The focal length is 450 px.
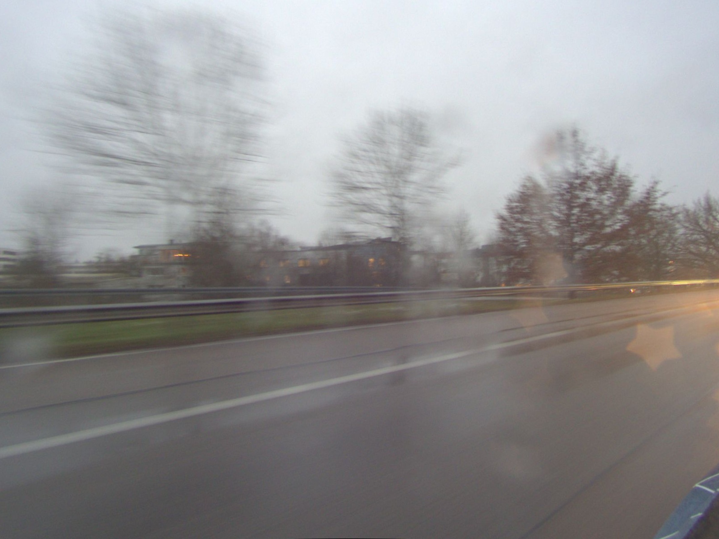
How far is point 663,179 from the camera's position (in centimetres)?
3160

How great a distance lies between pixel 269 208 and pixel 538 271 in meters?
26.5

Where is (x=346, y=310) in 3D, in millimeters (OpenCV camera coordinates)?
(-623, 1827, 20852)

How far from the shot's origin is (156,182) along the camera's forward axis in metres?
11.7

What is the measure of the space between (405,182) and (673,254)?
135ft

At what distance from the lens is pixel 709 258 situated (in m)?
55.0

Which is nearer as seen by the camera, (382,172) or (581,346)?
(581,346)

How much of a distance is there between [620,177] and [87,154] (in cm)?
3636

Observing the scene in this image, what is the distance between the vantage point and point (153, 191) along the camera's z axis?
10937 mm

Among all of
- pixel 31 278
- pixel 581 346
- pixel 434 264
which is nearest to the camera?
pixel 581 346

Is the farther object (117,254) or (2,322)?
(117,254)

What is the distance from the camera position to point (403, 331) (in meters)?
10.3

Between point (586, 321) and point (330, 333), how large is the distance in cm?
727

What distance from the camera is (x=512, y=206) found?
37.9 m

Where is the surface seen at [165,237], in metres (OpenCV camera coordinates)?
(-5.24, -0.84, 11.92)

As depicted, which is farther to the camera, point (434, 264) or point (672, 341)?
point (434, 264)

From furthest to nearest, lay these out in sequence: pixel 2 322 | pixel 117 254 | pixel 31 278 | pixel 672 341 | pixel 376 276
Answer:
pixel 376 276
pixel 117 254
pixel 31 278
pixel 672 341
pixel 2 322

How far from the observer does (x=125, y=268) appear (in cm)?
2589

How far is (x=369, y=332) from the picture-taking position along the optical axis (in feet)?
33.5

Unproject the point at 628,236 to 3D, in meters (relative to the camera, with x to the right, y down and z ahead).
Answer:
(20.08, -2.39, 33.75)

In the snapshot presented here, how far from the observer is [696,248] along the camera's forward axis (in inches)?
2035

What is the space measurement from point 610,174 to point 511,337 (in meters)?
29.3

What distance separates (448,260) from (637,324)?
130 ft
